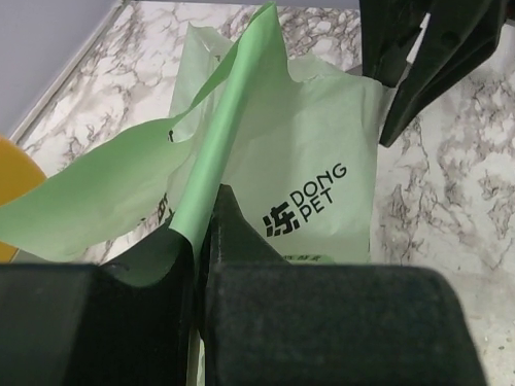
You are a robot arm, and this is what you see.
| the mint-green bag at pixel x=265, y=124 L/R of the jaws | Right. |
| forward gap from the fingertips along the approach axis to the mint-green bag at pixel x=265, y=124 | 35 mm. |
